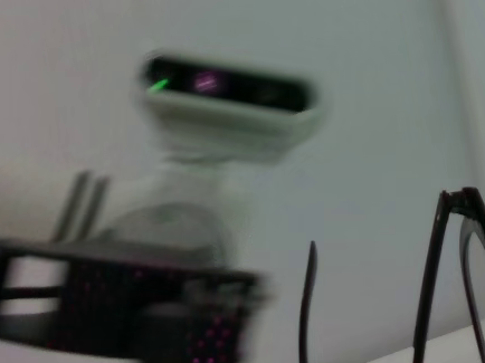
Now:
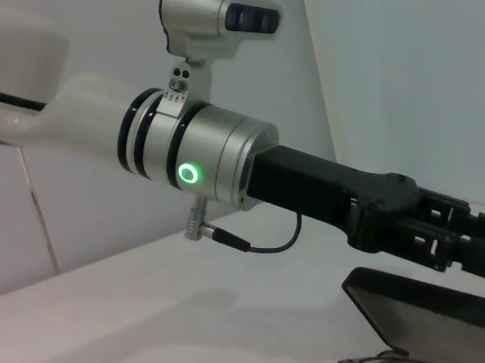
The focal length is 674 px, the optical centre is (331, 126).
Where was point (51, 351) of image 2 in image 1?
out of view
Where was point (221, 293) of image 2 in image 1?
out of view
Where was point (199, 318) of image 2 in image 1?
out of view
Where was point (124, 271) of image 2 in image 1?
out of view
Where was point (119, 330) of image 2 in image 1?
out of view
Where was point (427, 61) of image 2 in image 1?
out of view
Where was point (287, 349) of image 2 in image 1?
out of view
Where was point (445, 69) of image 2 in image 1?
out of view
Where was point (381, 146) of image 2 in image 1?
out of view
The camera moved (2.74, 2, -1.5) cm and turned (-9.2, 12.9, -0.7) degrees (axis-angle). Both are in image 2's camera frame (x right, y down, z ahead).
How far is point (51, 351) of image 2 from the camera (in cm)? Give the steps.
Match in image 1: out of view, so can't triangulate
Depth by eye ≈ 53.7 cm
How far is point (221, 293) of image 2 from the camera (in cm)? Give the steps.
Match in image 1: out of view, so can't triangulate
Depth by eye ≈ 56.8 cm
